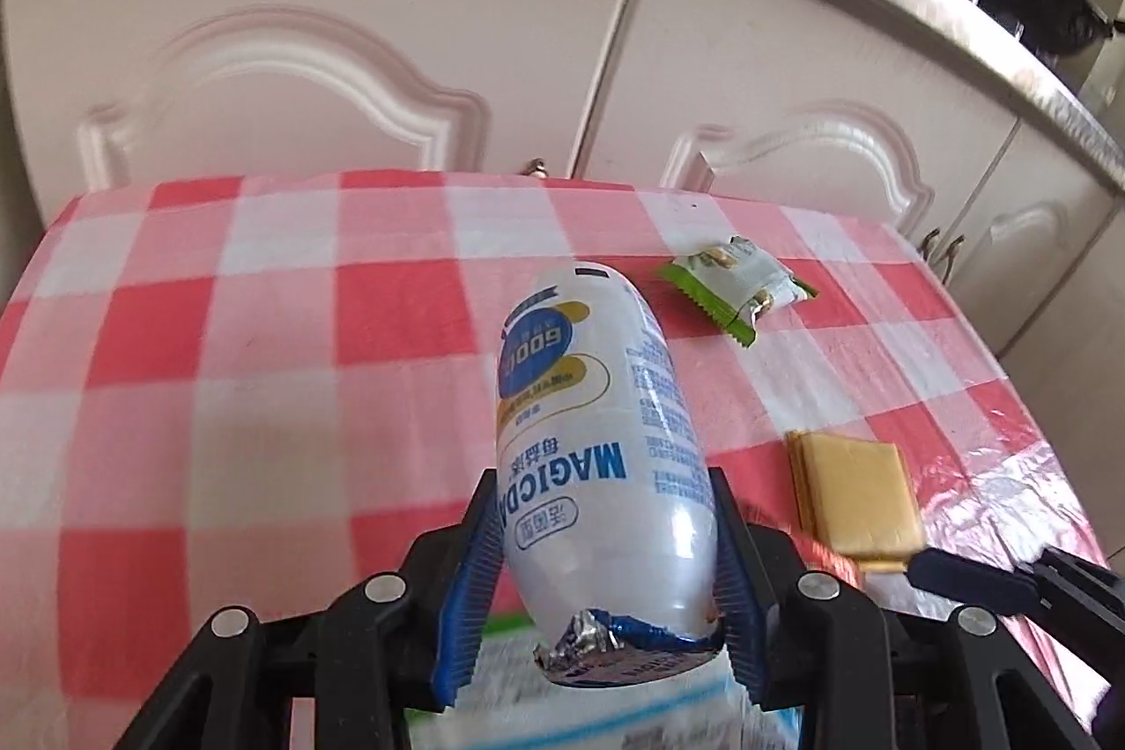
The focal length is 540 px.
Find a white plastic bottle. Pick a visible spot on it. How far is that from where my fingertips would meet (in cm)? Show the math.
Where the fingertips would meet: pixel (609, 489), depth ≈ 13.1 cm
White plastic bottle: pixel (603, 478), depth ≈ 8.8 cm
Forward = object depth - fingertip depth = 8.8 - 13.1 = -4.3 cm
Right of the fingertips ≈ -0.1 cm
Down from the fingertips ≈ -1.3 cm
Straight-line distance = √(forward² + right² + down²) = √((-4.3)² + (-0.1)² + (-1.3)²) = 4.5 cm
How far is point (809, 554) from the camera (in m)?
0.180
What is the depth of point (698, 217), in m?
0.316
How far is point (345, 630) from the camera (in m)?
0.064
